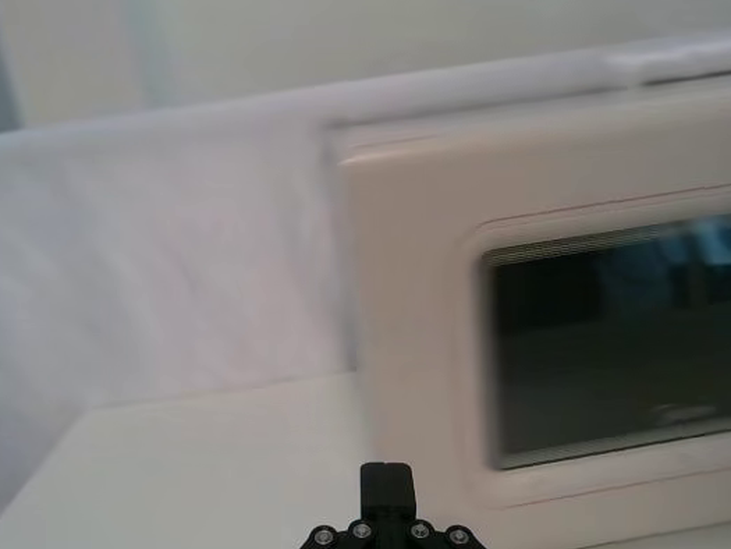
### Give me the range from the camera to the point at (623, 498). No need to be exact.
31cm or so.

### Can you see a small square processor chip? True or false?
False

